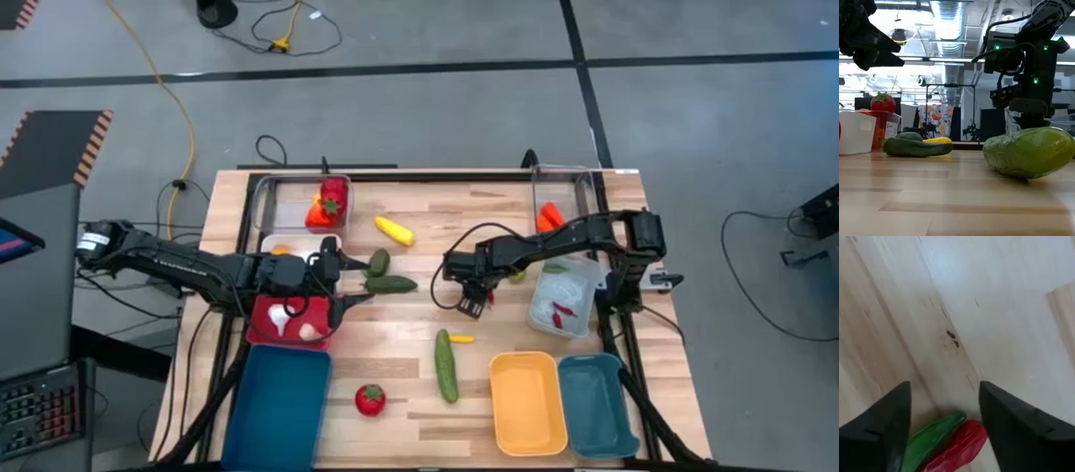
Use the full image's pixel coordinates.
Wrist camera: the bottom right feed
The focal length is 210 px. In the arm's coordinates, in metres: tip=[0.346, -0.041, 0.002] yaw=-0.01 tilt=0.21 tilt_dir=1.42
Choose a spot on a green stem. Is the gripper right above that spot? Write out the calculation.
Green stem: pixel (927, 440)
Where the gripper would land: (944, 387)
Error right in the picture ≈ -0.010 m
Error up in the picture ≈ -0.027 m
Picture right, in the arm's axes = (cos(yaw), sin(yaw)) = (cos(-0.01), sin(-0.01)) = (1.000, -0.010)
Picture up, in the arm's axes = (-sin(yaw), cos(yaw)) = (0.010, 1.000)
Move = error right × picture right + error up × picture up = -0.010 × (1.000, -0.010) + (-0.027) × (0.010, 1.000) = (-0.010, -0.027) m
Goal = tip + move = (0.346, -0.041) + (-0.010, -0.027) = (0.336, -0.068) m
Length of the move = √((-0.010)² + (-0.027)²) = 0.029 m
Lined up (within 0.02 m)? 0.029 ≥ 0.02, so no
